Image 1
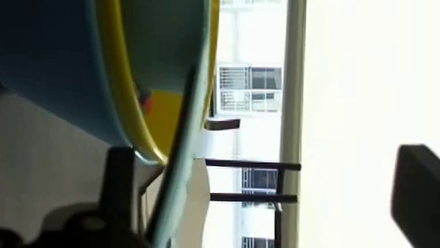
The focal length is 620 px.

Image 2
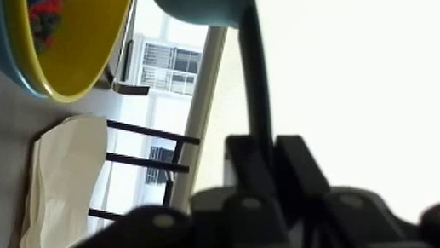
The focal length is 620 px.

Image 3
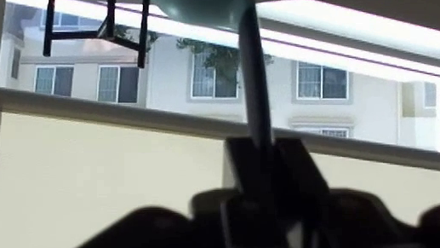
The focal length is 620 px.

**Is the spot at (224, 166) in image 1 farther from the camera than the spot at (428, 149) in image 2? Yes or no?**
no

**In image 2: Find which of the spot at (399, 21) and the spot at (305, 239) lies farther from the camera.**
the spot at (399, 21)

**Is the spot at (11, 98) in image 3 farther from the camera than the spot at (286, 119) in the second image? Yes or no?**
no

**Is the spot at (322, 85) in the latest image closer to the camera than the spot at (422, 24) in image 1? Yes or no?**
no

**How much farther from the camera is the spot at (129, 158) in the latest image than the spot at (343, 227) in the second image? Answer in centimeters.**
116.6 centimetres

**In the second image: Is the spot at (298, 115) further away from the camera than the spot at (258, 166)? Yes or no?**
yes

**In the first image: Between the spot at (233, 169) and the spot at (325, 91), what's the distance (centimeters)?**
74.6 centimetres

